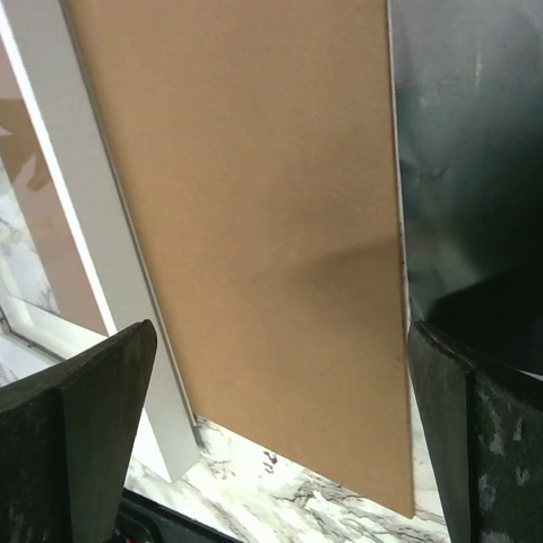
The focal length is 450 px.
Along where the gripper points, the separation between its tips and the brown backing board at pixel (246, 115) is 0.068 m.
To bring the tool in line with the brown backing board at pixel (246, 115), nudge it left.
